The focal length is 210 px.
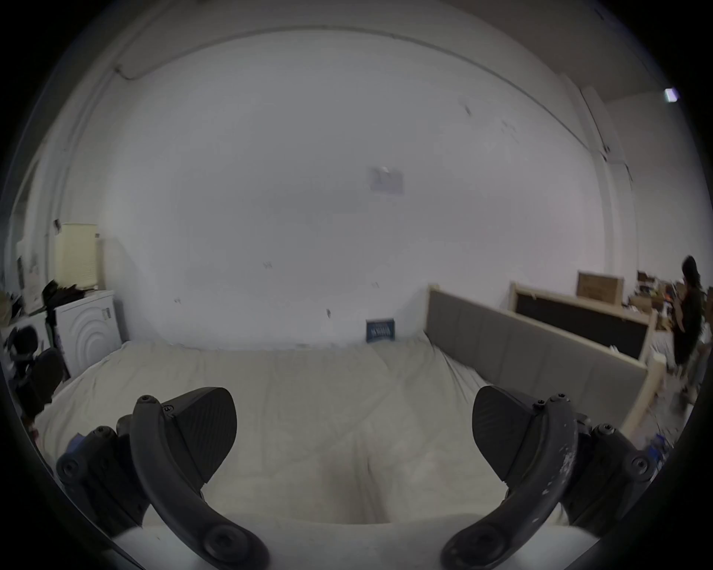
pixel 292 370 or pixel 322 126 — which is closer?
pixel 292 370

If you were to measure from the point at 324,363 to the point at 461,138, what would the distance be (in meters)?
1.746

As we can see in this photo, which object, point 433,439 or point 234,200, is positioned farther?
point 234,200

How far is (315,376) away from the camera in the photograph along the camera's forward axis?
0.823 m

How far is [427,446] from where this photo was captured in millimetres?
439

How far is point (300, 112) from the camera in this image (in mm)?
1001

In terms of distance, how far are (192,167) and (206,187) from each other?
21.3 centimetres

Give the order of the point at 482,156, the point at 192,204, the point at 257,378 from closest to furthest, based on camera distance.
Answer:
the point at 257,378 → the point at 192,204 → the point at 482,156

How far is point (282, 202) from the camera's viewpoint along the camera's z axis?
1.071 metres

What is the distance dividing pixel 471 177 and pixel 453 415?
1476 mm

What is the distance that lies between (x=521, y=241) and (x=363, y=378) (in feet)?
5.443

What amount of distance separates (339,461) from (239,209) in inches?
48.91

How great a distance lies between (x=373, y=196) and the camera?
115.4 centimetres

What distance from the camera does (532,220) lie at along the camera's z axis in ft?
4.571

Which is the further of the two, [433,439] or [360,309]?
[360,309]

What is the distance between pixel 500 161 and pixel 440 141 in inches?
23.62

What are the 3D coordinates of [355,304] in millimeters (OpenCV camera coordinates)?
(-5, 108, 1219)

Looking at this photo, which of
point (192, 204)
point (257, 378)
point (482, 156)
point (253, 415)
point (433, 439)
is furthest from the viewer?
point (482, 156)

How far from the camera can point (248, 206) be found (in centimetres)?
103.8

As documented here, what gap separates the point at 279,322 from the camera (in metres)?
1.152

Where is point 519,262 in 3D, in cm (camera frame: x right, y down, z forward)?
(135.9, -18.9, 141.5)

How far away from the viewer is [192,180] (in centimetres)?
93.8

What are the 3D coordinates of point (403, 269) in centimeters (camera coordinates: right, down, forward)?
(28.0, -9.4, 124.2)
